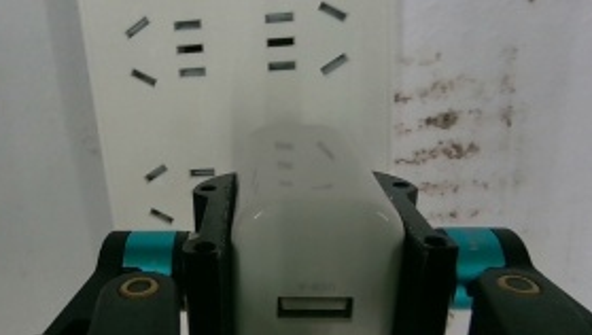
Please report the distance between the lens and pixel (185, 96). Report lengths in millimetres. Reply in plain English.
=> Looks like 131 mm.
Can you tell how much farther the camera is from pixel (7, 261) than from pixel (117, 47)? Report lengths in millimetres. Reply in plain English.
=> 47 mm, approximately.
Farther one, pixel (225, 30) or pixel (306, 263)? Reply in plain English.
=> My answer is pixel (225, 30).
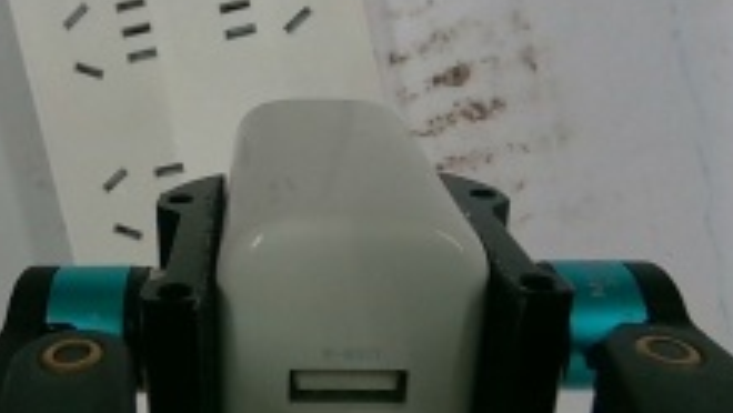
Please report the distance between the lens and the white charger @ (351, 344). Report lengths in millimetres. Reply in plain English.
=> Looks like 81 mm.
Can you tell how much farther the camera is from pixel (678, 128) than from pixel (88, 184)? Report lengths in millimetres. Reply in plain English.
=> 34 mm, approximately.
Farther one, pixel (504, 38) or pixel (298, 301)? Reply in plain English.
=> My answer is pixel (504, 38).
